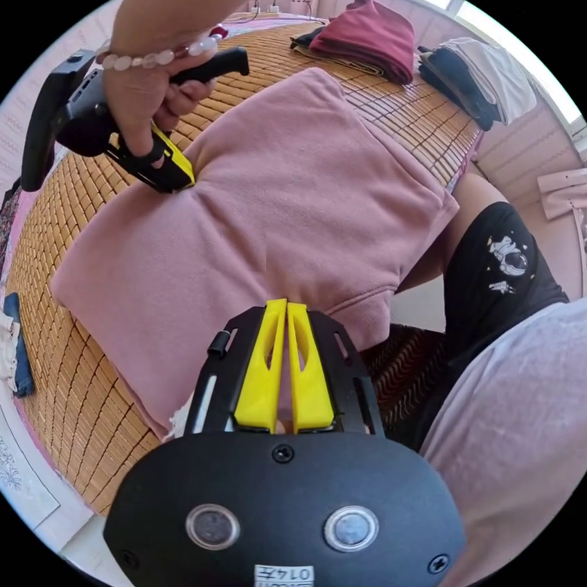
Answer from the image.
If I'm looking through this camera, how far away is pixel <220, 228>? -> Seen from the camera, pixel <220, 228> lies at a depth of 171 mm.
Less than 100 mm between the lens and pixel <432, 267>? -> no
How much extra depth does pixel <182, 150> have over pixel <314, 277>? -> From the camera, pixel <182, 150> is more distant than pixel <314, 277> by 32 mm.
How far is pixel <227, 196> located from pixel <188, 178>? -> distance from pixel <227, 196> to pixel <188, 178> is roughly 51 mm
Along the viewing direction, how far away is pixel <249, 293>? -> Relative to the camera, pixel <249, 293> sits at a depth of 168 mm.
Less than 400 mm from the camera: is that where pixel <188, 178> is? -> yes
distance from camera to pixel <227, 196>? -> Pixel <227, 196> has a depth from the camera of 169 mm.
